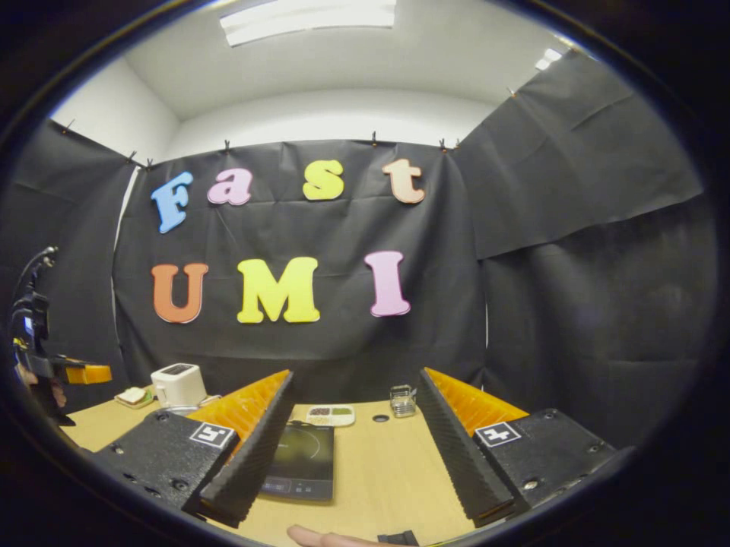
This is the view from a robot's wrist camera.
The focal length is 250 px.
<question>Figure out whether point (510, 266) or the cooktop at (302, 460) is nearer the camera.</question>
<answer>cooktop at (302, 460)</answer>
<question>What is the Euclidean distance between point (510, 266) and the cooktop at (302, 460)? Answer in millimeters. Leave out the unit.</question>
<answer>984</answer>
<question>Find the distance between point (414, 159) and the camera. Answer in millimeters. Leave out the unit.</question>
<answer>1239</answer>
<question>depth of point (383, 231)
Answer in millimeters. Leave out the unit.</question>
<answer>1104</answer>
